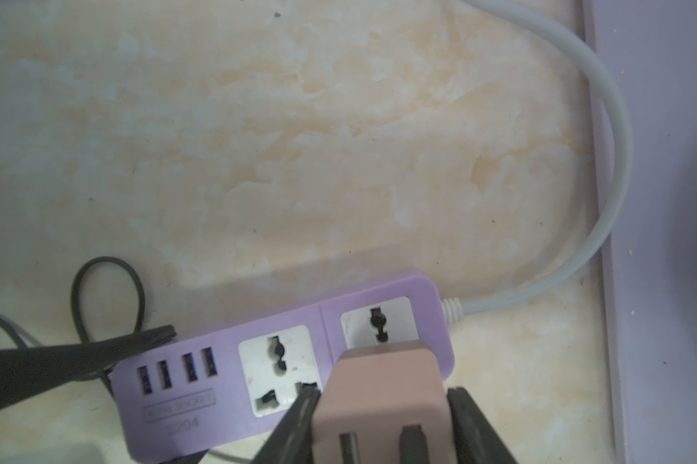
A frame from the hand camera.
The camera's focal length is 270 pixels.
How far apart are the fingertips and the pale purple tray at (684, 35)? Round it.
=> The fingertips are 9 in from the pale purple tray at (684, 35).
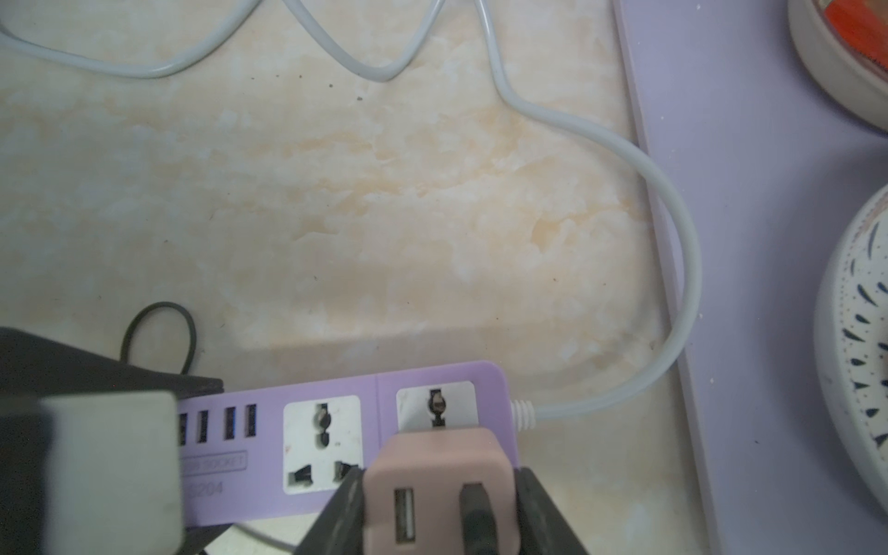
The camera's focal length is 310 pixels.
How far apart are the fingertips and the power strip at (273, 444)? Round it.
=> The fingertips are 3 in from the power strip at (273, 444).
